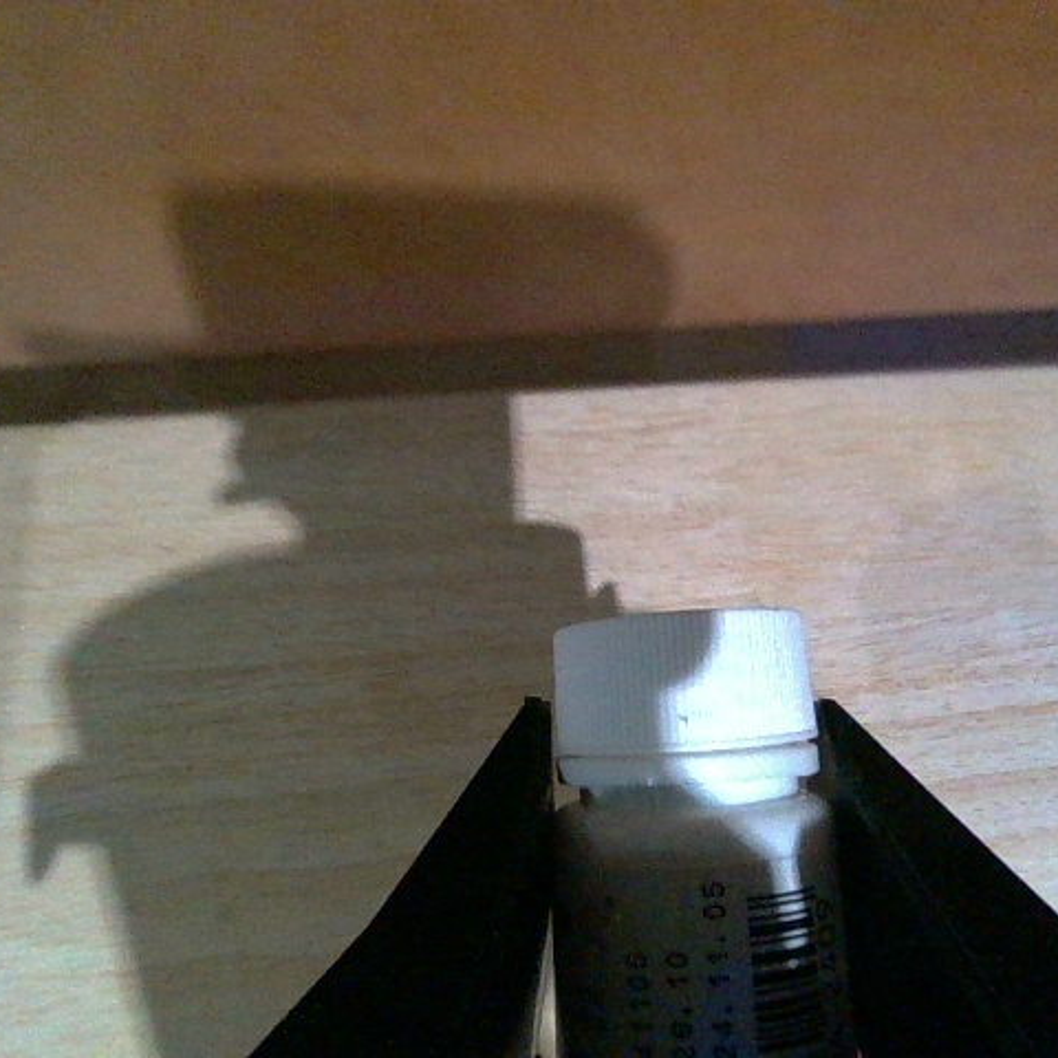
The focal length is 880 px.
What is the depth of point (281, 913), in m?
0.175
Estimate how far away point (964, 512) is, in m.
0.211
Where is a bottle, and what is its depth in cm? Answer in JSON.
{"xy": [684, 728], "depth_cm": 8.1}
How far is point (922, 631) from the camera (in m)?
0.201
